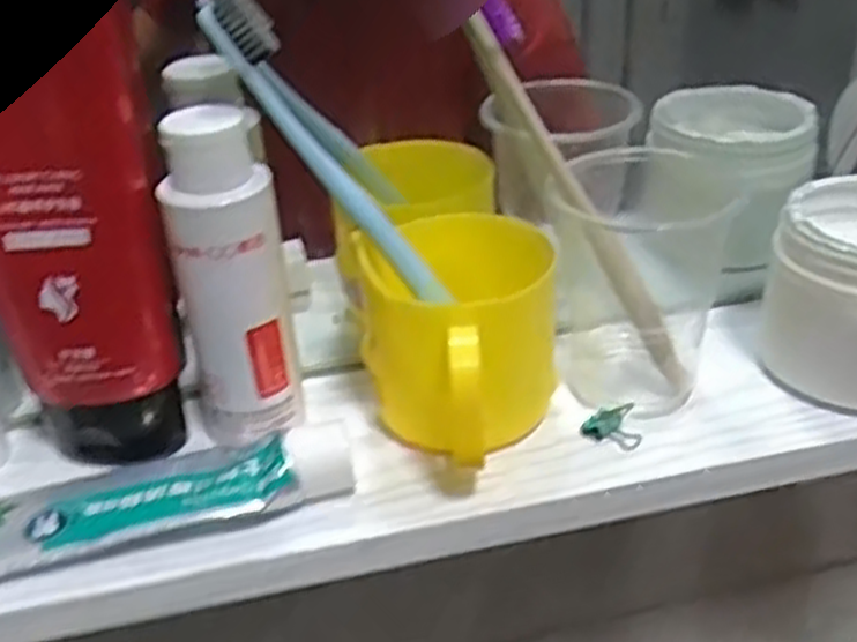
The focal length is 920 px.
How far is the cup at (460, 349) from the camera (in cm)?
34.0
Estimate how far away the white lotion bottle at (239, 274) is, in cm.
32.6
